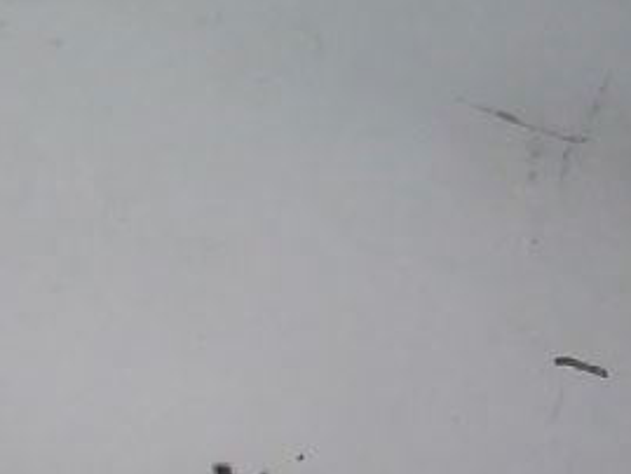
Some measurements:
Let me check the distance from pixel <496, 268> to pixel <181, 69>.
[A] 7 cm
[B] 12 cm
B
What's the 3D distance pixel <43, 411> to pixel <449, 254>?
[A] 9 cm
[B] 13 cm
B
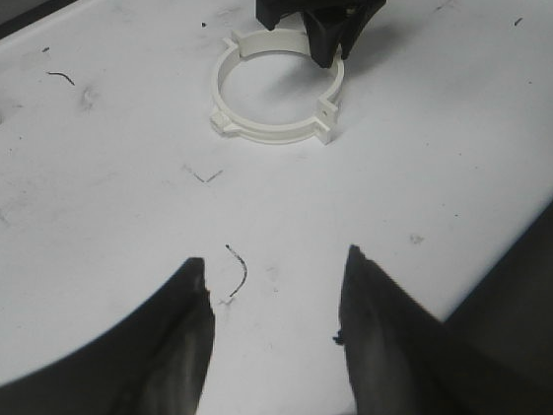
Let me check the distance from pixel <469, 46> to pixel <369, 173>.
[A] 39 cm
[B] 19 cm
B
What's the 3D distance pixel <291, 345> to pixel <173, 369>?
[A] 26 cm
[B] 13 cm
A
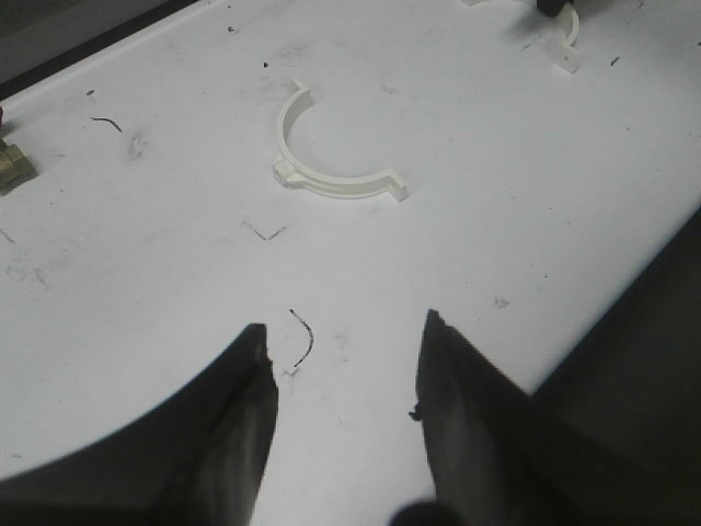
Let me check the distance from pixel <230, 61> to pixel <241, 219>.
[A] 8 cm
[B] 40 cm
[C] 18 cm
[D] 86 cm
C
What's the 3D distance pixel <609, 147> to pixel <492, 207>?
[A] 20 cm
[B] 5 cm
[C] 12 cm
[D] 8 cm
C
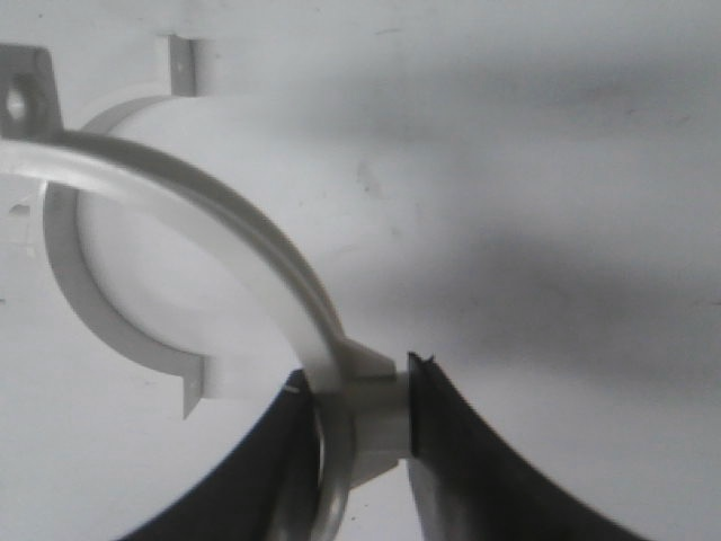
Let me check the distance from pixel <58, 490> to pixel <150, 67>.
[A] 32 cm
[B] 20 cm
B
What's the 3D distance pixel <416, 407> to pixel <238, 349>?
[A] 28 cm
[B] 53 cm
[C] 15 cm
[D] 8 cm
C
